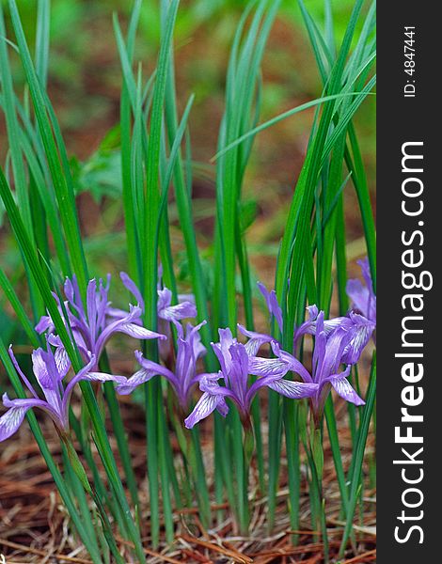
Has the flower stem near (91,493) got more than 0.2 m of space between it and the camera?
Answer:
Yes
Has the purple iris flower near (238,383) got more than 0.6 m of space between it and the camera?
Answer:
No
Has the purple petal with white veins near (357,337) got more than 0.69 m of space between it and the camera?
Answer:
No
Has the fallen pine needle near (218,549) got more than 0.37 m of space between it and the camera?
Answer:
Yes
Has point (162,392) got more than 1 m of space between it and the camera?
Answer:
No
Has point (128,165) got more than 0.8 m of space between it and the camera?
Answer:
No
